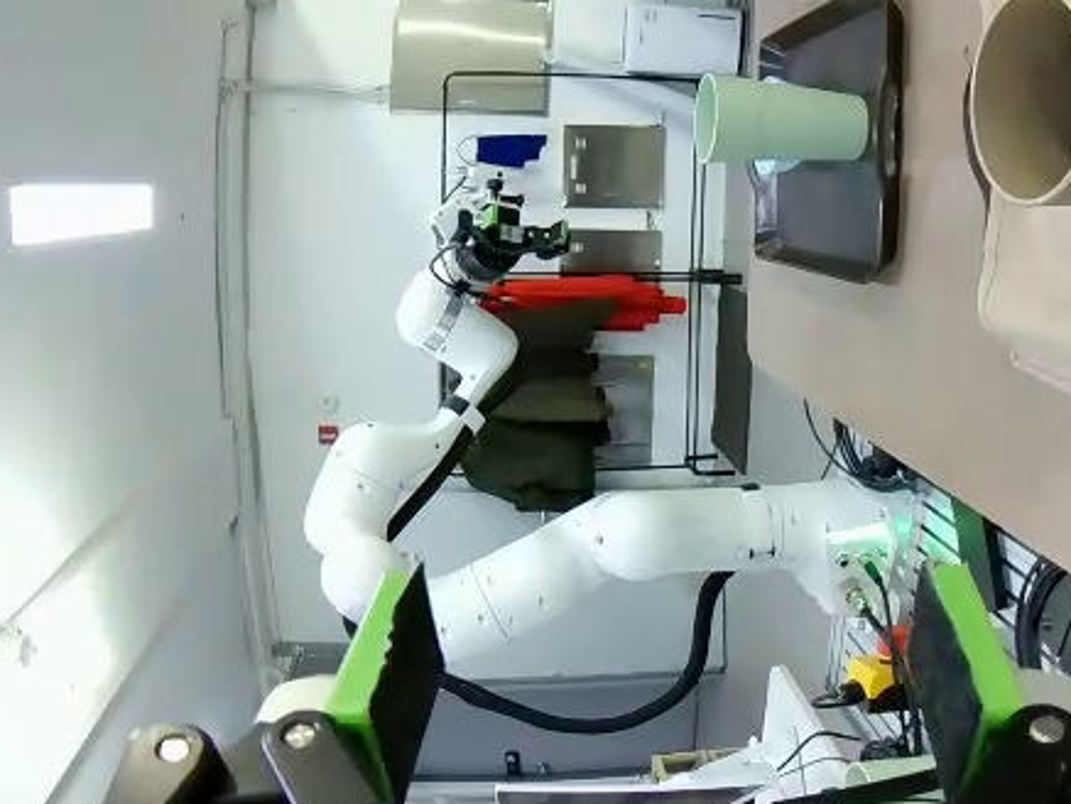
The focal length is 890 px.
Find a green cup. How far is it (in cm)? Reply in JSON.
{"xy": [743, 121], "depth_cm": 79.1}
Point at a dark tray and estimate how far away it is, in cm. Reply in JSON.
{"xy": [827, 214], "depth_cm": 93.7}
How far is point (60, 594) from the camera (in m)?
2.546
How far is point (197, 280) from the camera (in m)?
3.738
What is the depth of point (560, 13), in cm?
429.6
